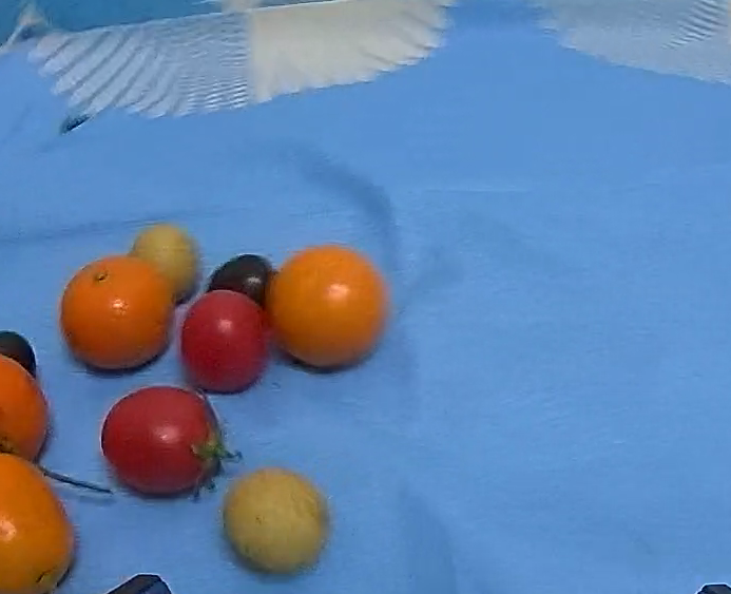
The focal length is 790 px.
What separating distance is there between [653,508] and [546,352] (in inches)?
2.60

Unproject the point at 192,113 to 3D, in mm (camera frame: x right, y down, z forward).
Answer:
(-90, -96, 397)

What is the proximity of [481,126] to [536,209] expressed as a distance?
0.246 feet

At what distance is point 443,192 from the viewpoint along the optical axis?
0.317 metres

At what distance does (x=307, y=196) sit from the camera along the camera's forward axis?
1.057ft

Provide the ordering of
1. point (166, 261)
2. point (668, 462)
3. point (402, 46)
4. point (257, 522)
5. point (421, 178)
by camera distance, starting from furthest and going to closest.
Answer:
point (402, 46)
point (421, 178)
point (166, 261)
point (668, 462)
point (257, 522)

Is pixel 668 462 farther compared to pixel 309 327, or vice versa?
pixel 309 327

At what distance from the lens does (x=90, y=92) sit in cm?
43.2

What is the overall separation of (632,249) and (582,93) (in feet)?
0.461

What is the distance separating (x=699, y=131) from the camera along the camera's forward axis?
361 mm

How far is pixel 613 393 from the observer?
0.228m

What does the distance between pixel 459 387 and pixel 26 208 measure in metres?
0.222

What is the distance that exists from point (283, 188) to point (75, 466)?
0.152 metres

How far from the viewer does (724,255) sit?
0.279m

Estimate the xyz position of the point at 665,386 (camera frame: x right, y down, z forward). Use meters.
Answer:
(0.091, 0.026, 0.228)

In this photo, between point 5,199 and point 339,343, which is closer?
point 339,343

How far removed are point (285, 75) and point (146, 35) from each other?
0.105 metres

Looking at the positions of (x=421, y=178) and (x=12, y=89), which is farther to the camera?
(x=12, y=89)

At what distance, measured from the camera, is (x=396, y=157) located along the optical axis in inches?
13.43

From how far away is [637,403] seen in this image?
22.4cm

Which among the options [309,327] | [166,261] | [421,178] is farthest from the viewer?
[421,178]

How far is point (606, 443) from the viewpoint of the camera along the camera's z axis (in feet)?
0.697

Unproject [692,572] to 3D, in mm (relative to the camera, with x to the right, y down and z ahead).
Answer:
(80, 67, 175)
